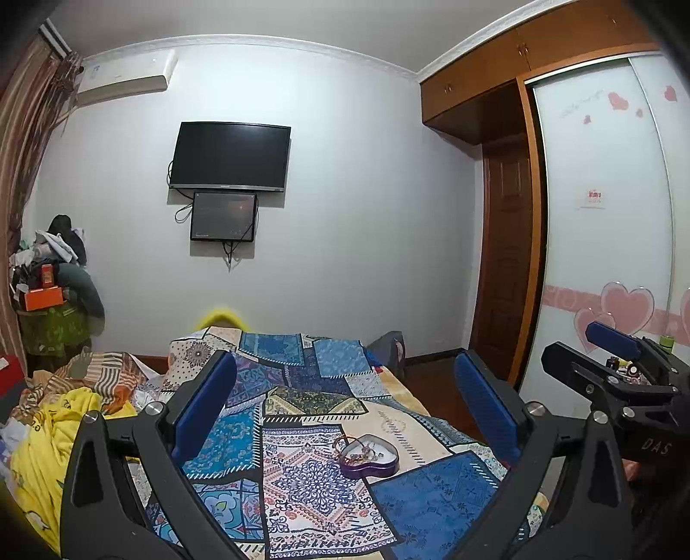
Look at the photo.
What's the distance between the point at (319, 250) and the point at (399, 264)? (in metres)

Measured in 3D, the distance from the point at (319, 250) to the point at (399, 264) is 0.61 m.

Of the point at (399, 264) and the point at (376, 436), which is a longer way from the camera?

Between the point at (399, 264) and the point at (376, 436), the more distant from the lens is the point at (399, 264).

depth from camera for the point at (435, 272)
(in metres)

The depth at the point at (435, 272) is 2.08 m.

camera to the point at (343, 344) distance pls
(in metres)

The picture puts the point at (343, 344) at a depth of 1.05 m.

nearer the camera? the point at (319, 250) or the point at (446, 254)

In the depth comparison of the point at (319, 250) and the point at (446, 254), the closer one is the point at (319, 250).

